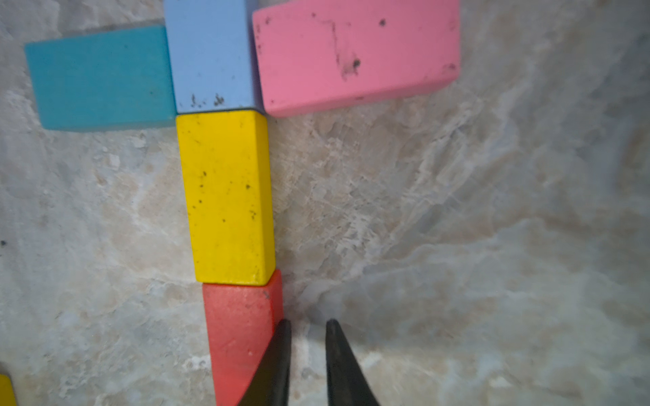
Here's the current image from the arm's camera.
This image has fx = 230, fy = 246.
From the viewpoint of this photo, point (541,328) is 3.6 inches away.
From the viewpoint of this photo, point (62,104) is 3.4 inches away.
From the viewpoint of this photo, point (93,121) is 3.4 inches away.
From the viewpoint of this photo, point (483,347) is 3.7 inches away.
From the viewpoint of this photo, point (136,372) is 4.9 inches away.
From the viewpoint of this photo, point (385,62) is 2.7 inches away.
